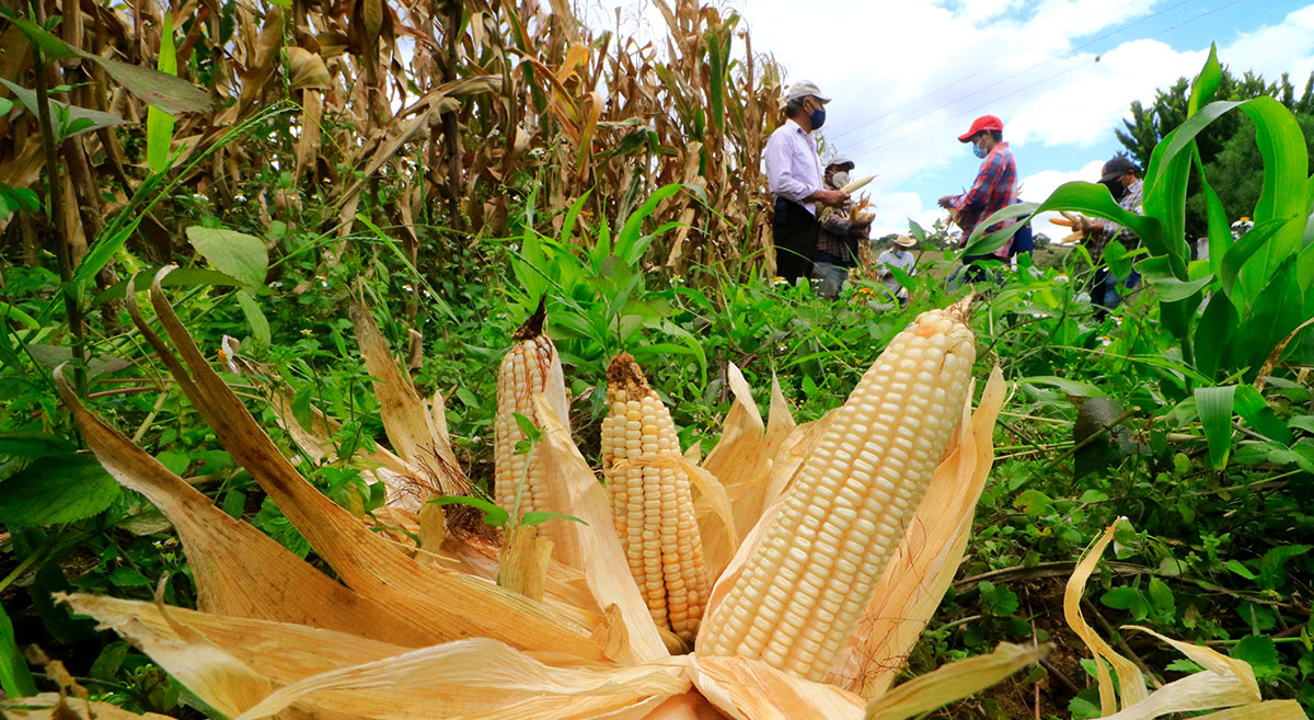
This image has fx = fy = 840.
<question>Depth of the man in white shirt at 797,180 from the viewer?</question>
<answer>4.51 m</answer>
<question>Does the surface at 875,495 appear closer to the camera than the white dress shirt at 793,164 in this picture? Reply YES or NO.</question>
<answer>YES</answer>
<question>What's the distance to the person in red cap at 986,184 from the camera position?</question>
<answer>4.97 m</answer>
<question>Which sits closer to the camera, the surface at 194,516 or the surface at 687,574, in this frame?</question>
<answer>the surface at 194,516</answer>
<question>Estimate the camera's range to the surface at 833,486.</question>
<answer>1.19 m</answer>
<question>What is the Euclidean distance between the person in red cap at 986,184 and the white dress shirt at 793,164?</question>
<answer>1.29 m</answer>
